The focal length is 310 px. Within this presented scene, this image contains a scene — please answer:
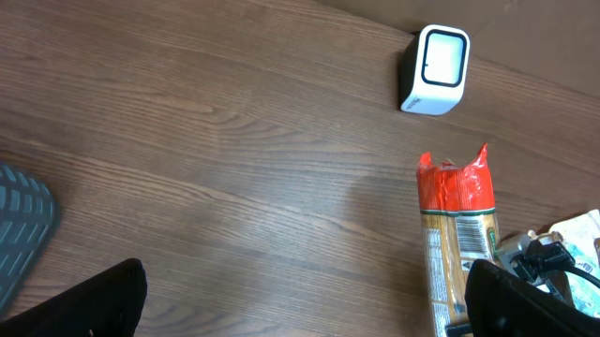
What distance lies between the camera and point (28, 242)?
0.343 meters

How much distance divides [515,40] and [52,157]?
2.507 ft

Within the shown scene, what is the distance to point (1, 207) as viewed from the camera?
0.283 metres

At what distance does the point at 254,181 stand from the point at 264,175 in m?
0.018

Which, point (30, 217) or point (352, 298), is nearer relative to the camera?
point (30, 217)

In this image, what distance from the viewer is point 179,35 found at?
0.483m

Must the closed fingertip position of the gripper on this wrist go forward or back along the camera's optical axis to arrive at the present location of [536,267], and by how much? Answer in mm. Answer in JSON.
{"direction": "forward", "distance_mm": 171}

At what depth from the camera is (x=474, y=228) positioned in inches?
11.67

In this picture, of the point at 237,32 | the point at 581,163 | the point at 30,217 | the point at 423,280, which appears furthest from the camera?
the point at 581,163

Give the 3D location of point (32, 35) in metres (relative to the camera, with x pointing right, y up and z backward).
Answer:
(-0.393, 0.196, -0.440)

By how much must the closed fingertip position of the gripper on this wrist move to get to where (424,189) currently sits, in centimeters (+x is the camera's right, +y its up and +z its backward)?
(13.5, 1.2, -23.7)

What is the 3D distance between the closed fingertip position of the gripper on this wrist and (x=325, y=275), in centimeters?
37.1

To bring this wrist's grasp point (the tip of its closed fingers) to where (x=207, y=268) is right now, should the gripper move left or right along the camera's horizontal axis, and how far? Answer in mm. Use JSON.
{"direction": "left", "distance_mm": 128}

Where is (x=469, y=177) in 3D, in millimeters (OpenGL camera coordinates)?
(165, -8, -299)

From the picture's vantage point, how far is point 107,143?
1.396 ft

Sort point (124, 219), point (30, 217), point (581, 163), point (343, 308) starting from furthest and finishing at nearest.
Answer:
point (581, 163) → point (343, 308) → point (124, 219) → point (30, 217)

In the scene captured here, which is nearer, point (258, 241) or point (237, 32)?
point (258, 241)

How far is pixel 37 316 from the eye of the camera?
2.38 inches

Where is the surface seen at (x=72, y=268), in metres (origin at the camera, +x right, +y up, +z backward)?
(-0.293, -0.126, -0.385)

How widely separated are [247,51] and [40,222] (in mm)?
368

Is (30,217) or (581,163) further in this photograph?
(581,163)

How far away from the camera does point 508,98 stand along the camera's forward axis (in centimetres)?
58.4

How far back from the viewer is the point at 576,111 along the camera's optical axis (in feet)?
2.001

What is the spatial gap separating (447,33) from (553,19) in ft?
0.597

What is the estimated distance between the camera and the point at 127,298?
0.083m

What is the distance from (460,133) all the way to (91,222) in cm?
59.9

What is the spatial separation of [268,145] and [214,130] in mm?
85
